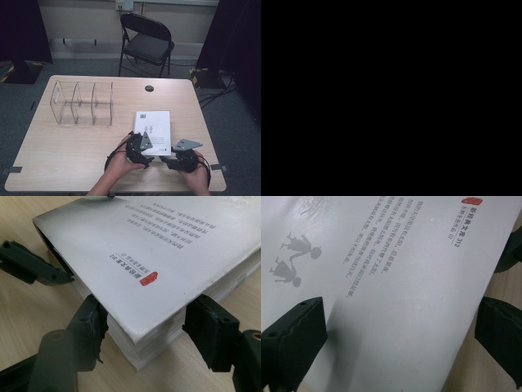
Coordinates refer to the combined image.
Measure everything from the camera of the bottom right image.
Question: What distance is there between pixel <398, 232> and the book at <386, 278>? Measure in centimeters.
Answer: 3.0 centimeters

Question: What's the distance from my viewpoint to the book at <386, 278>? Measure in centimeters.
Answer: 10.2 centimeters

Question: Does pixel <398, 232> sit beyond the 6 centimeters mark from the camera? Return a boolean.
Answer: true

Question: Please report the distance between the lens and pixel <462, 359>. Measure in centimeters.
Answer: 12.5 centimeters

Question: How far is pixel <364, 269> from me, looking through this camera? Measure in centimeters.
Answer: 10.8 centimeters

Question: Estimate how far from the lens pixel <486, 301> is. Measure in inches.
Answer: 3.2 inches

